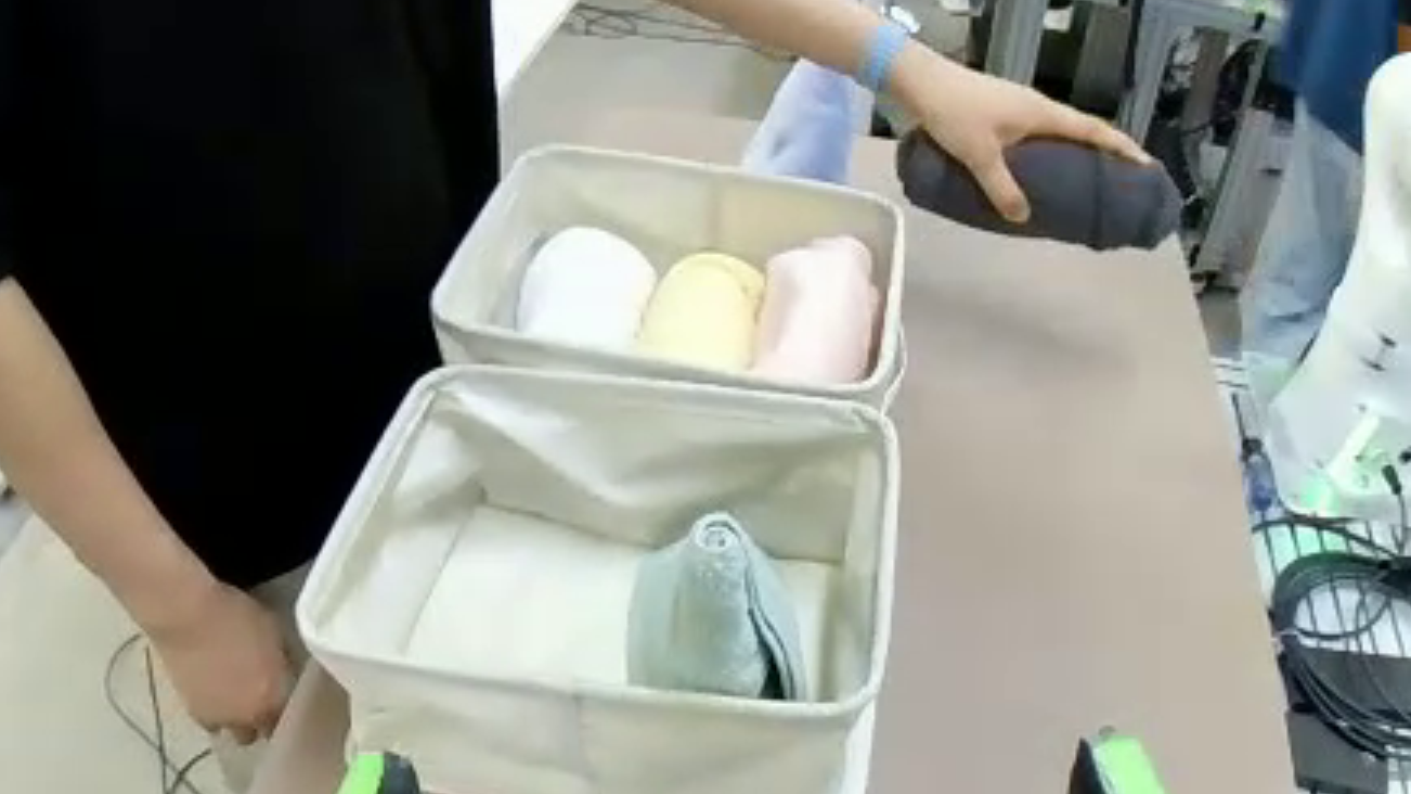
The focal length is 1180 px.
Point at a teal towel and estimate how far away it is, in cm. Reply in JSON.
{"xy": [710, 613], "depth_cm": 50.7}
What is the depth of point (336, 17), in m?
0.61
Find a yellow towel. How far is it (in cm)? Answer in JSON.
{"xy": [703, 310], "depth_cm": 79.7}
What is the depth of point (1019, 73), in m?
2.31
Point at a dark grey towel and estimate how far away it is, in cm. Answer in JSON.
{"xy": [1100, 200], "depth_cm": 83.2}
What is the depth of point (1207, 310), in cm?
247.8
